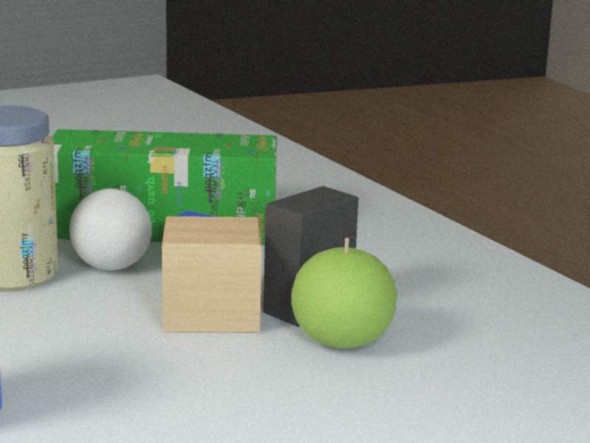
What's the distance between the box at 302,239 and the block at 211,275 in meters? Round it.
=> 0.07
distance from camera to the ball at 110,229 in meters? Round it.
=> 0.98
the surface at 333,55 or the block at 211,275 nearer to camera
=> block at 211,275
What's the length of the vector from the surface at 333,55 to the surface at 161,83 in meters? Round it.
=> 2.71
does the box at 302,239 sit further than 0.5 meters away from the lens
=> yes
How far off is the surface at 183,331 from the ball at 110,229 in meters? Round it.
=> 0.12
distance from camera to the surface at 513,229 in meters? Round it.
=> 3.07
